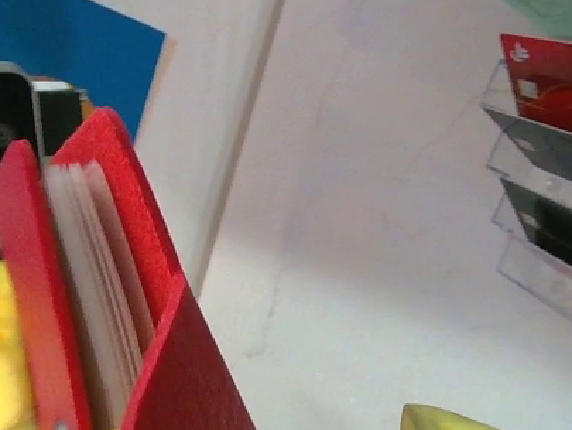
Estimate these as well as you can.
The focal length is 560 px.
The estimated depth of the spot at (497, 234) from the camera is 35.1 centimeters.
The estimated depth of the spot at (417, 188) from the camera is 43.0 centimeters.
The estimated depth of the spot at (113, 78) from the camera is 71.9 centimeters.
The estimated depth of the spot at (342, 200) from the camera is 51.6 centimeters.
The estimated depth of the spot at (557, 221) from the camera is 25.3 centimeters.
